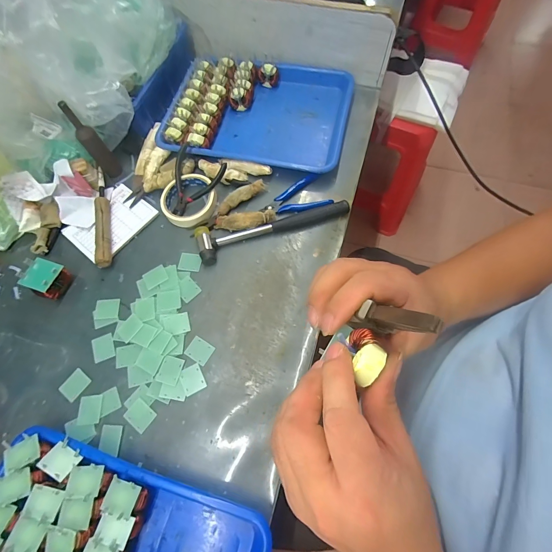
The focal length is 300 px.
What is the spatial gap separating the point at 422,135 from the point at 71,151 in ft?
3.015

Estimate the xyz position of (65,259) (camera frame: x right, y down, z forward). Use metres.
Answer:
(-0.356, -0.028, 0.509)

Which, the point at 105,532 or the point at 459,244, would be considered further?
the point at 459,244

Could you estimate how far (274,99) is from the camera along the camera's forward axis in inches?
23.54

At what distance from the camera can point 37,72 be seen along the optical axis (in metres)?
0.389

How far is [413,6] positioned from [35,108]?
2.050 m

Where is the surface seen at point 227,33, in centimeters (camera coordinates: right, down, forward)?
(-9.6, -47.8, 59.2)

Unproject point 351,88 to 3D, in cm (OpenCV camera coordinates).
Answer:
(14.7, -36.5, 58.5)

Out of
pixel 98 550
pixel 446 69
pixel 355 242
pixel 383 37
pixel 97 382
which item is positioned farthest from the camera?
pixel 355 242

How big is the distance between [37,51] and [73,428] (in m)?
0.481

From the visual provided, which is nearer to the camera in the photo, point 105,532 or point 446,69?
point 105,532

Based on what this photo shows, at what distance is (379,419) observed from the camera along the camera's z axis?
0.190 metres

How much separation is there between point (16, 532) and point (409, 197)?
1.260 m

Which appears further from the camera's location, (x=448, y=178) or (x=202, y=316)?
(x=448, y=178)

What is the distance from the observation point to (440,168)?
4.734ft

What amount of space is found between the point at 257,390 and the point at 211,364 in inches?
2.92

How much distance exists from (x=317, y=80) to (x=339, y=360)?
23.87 inches

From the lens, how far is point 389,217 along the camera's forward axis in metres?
1.216

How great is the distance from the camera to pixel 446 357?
0.315m

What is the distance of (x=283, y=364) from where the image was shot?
1.355 feet

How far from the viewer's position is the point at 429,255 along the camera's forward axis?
144.5 centimetres

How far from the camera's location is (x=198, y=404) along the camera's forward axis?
1.308ft

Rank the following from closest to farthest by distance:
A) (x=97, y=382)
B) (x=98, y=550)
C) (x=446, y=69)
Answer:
(x=98, y=550) → (x=97, y=382) → (x=446, y=69)
